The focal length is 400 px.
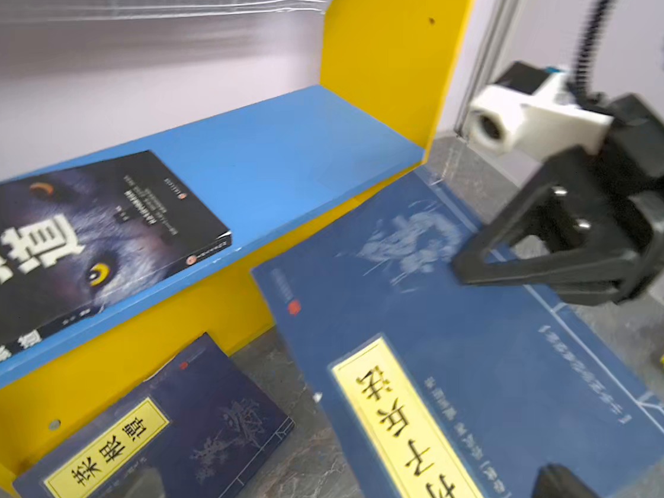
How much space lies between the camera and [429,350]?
0.658ft

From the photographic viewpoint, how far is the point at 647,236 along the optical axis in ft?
0.563

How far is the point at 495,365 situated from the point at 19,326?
0.956 ft

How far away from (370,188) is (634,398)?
13.50 inches

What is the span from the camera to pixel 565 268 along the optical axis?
18.9 cm

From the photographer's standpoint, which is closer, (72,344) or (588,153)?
(588,153)

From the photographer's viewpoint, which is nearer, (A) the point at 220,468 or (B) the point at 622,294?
(B) the point at 622,294

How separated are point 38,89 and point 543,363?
598 mm

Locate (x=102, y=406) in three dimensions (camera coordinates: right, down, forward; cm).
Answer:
(-21.7, 14.0, 37.7)

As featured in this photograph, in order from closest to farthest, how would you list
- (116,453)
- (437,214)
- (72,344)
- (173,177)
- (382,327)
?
(382,327), (437,214), (72,344), (116,453), (173,177)

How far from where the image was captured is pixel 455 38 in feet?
1.387

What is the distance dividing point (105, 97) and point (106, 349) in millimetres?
316

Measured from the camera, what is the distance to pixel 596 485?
157 millimetres

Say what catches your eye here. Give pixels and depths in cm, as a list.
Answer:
- yellow label (416,452): 17.9 cm

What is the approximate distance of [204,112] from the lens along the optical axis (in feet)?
2.028

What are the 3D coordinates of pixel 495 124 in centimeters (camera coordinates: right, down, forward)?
(10.8, -7.6, 26.4)

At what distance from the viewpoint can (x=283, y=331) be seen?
8.77 inches

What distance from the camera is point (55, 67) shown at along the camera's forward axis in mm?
495
